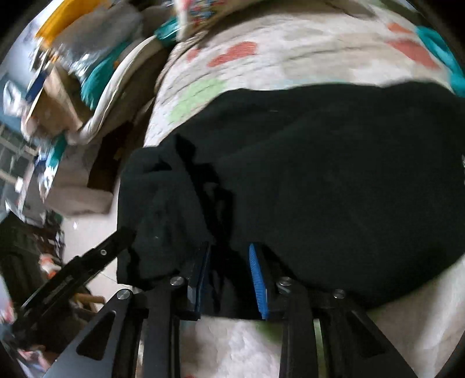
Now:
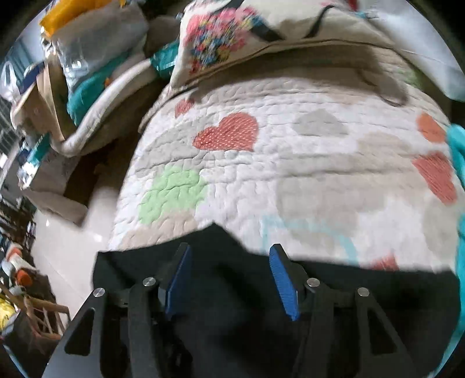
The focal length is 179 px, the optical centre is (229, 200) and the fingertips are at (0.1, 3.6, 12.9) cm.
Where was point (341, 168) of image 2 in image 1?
[326, 49]
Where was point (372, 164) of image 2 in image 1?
[350, 45]
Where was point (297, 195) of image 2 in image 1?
[297, 67]
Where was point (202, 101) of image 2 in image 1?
[208, 45]
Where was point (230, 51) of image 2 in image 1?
[224, 5]
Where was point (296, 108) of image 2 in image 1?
[282, 30]
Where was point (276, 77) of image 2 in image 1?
[263, 16]
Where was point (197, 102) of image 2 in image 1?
[204, 47]
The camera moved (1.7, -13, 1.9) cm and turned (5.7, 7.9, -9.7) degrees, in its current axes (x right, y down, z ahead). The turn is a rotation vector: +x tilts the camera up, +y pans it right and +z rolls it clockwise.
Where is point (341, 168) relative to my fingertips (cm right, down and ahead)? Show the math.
Same point in image 1: (326, 49)
Lens distortion: too large to triangulate
Depth by eye ≈ 16.7 cm
Right of the camera ≈ 12.2 cm
Down from the camera ≈ -3.5 cm
From the fingertips = (right, down, depth) - fingertips = (12.2, -3.5, 16.7) - (0.1, 3.6, 12.9) = (12.1, -7.1, 3.8) cm
Between the fingers? no
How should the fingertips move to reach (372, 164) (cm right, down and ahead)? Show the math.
Same point in image 1: (350, 45)
Lens distortion: too large to triangulate
Depth by eye ≈ 15.5 cm
Right of the camera ≈ 16.4 cm
Down from the camera ≈ -4.1 cm
From the fingertips = (right, down, depth) - fingertips = (16.4, -4.1, 15.5) - (0.1, 3.6, 12.9) = (16.3, -7.7, 2.6) cm
Between the fingers? no
